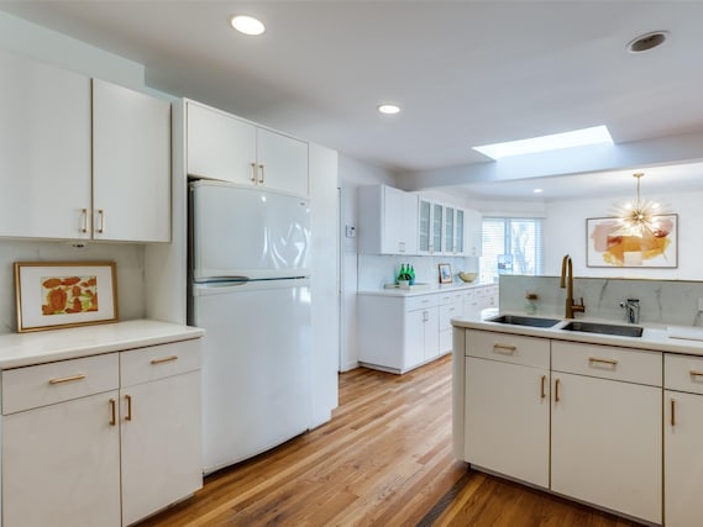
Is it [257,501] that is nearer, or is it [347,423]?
[257,501]

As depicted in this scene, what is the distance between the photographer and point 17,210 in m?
1.76

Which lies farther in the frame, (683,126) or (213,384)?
(683,126)

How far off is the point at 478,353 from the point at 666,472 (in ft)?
3.18

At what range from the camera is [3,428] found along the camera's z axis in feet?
4.96

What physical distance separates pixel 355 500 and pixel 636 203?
6.66m

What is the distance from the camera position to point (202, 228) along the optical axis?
2211 millimetres

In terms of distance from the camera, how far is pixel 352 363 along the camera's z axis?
178 inches

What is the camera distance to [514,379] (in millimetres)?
2161

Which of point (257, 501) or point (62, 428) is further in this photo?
point (257, 501)

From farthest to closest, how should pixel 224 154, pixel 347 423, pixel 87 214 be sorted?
pixel 347 423
pixel 224 154
pixel 87 214

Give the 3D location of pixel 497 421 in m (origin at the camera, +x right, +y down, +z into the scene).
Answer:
(0.83, 0.90, 2.22)

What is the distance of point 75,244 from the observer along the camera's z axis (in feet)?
7.27

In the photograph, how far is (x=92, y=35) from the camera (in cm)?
204

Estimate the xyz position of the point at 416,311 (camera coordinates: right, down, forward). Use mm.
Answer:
(739, 541, 4425)

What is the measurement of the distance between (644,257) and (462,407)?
18.9 feet

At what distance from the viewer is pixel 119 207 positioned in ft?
6.81

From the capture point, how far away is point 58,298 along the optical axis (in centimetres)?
213

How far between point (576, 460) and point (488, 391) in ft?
1.71

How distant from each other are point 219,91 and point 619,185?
223 inches

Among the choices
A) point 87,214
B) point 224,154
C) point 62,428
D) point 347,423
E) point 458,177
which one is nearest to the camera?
point 62,428

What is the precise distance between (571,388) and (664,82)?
201cm

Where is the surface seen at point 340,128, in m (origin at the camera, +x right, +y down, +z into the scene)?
(-0.09, -1.17, 3.44)
